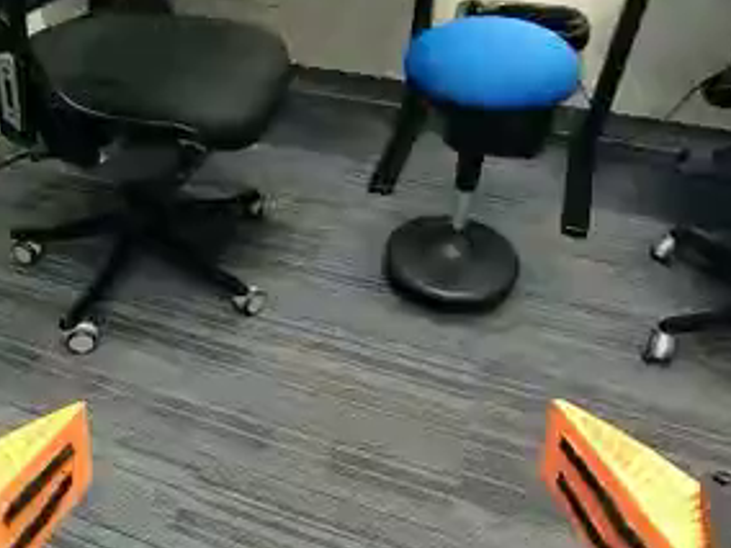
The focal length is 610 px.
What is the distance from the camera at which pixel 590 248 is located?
166.8cm

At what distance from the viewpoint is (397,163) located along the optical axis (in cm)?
189.3

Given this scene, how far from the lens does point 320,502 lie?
1.05m

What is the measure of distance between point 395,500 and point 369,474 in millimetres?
64

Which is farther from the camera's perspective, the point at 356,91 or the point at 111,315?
the point at 356,91

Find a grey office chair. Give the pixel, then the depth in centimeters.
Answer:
(166, 75), 108.3 centimeters

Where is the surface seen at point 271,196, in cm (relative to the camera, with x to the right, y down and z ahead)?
(-27.7, -22.7, 175.2)

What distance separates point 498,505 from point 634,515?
1.02 meters

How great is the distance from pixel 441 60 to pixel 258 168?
89.6cm

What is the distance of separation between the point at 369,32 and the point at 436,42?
1.09m

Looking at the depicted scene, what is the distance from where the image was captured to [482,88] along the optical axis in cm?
107.4

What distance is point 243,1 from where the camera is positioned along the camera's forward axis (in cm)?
217.1

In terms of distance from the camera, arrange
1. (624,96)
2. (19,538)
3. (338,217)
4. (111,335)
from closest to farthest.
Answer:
(19,538)
(111,335)
(338,217)
(624,96)

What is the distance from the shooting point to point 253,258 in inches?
60.73

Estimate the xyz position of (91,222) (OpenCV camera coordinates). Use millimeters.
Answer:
(-701, -134, 1493)

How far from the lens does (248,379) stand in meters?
1.24

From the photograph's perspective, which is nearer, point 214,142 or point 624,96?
point 214,142

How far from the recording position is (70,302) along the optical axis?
4.511 feet
